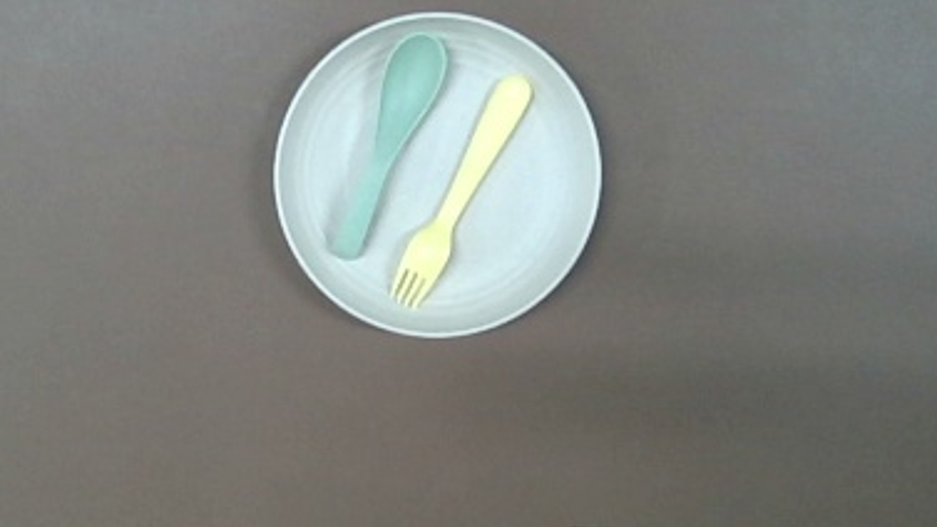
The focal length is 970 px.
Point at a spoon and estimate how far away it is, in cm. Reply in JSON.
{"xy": [388, 135], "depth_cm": 60.0}
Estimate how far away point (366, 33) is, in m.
0.590
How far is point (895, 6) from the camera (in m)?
0.589
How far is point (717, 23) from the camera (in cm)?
59.6
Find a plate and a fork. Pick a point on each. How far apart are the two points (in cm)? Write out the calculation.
Plate: pixel (543, 222), depth ≈ 61.1 cm
Fork: pixel (463, 185), depth ≈ 60.6 cm
Gap across the image ≈ 5.6 cm
Depth gap = 61.1 − 60.6 = 0.5 cm
Total distance = √(gap across the image² + depth gap²) = √(5.6² + 0.5²) = 5.6 cm
